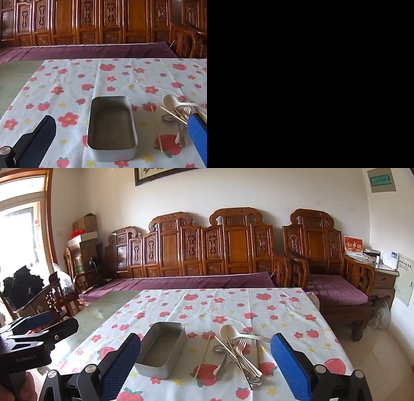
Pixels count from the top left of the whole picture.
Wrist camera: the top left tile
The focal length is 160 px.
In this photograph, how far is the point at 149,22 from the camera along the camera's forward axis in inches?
54.95

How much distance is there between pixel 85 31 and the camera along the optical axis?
1479 mm

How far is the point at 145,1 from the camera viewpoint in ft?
4.391

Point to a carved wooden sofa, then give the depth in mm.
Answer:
(95, 17), 1433 mm

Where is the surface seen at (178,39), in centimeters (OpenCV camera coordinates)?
(60.8, -36.5, 119.6)

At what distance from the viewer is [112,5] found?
4.551 ft

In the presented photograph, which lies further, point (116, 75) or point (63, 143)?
point (116, 75)

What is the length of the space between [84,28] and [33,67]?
0.776m

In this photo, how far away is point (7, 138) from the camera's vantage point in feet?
1.435

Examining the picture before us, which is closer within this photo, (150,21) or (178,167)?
(178,167)

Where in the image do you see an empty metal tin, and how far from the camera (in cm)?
[113, 128], 47.5 cm

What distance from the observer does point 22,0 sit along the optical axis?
4.684 feet

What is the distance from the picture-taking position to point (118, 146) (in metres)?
0.418

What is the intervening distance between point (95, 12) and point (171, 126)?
1.282m

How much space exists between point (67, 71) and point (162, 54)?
2.485ft

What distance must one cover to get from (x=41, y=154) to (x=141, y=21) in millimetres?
1504

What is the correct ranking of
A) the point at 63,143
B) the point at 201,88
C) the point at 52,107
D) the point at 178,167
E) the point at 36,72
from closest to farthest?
1. the point at 178,167
2. the point at 63,143
3. the point at 52,107
4. the point at 201,88
5. the point at 36,72

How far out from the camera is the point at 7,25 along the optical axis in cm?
153.1

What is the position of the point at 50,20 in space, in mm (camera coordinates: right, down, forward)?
(-539, -618, 1476)
